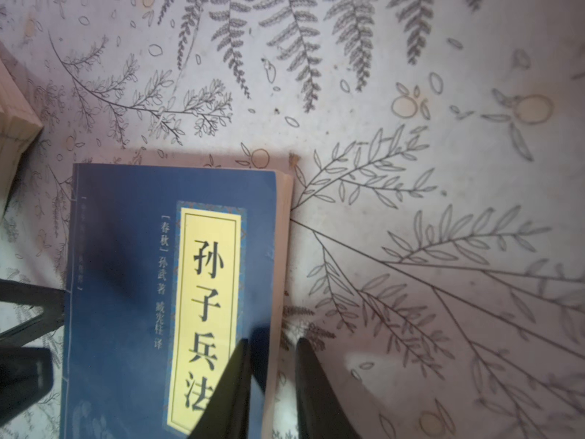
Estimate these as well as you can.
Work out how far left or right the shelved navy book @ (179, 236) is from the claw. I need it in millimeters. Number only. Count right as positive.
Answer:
-45
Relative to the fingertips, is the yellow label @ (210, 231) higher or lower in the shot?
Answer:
Higher.
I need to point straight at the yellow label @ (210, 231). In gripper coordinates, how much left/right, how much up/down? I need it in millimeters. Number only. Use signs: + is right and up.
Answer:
-28, 35
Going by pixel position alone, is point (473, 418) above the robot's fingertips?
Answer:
No.
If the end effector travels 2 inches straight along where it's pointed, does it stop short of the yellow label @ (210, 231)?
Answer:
No.
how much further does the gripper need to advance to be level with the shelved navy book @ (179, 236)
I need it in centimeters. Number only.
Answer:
3.5
